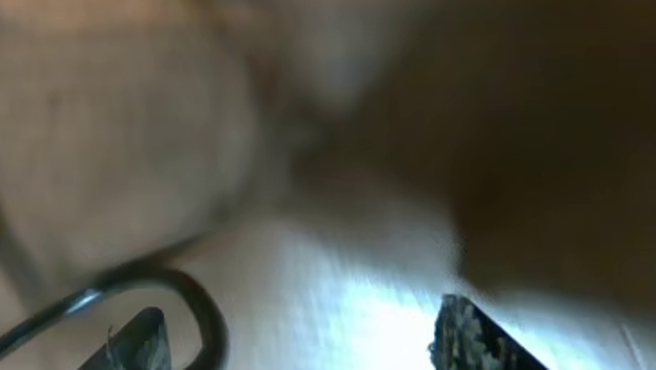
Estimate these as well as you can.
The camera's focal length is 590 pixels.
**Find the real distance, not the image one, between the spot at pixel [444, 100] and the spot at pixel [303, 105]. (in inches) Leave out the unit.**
1.1

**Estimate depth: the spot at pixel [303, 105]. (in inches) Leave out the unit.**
4.6

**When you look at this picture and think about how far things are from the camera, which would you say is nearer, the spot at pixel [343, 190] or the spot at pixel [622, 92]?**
spot at pixel [622, 92]

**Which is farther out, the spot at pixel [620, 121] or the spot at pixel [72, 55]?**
spot at pixel [72, 55]

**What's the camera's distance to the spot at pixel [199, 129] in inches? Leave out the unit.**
5.0

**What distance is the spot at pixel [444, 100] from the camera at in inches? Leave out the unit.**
4.2

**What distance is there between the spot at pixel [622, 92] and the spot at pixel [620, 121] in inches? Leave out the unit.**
0.2

